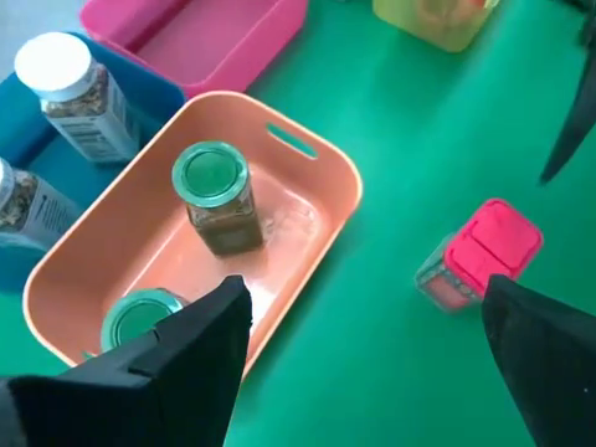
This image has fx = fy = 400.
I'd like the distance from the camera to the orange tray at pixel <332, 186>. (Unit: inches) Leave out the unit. 12.6
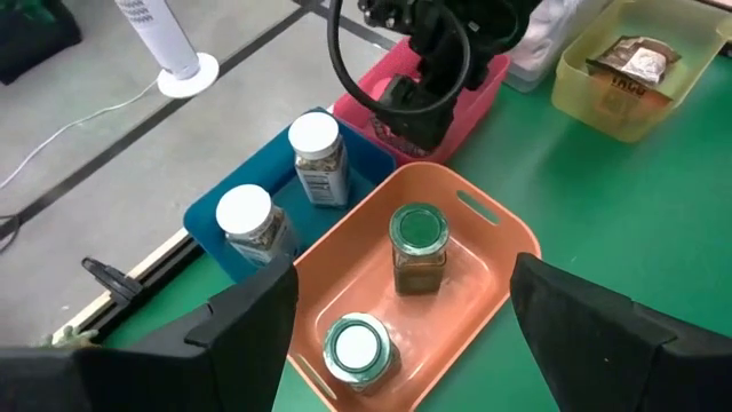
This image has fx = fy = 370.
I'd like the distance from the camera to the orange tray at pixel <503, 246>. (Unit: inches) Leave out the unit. 13.3
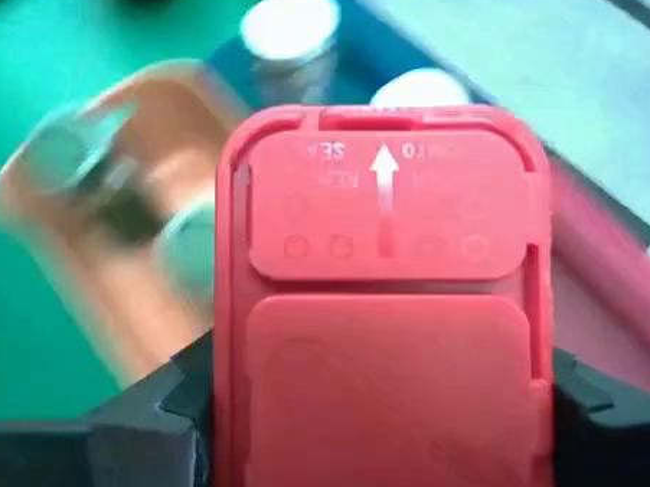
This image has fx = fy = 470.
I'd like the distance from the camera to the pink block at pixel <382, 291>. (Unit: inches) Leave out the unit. 2.7
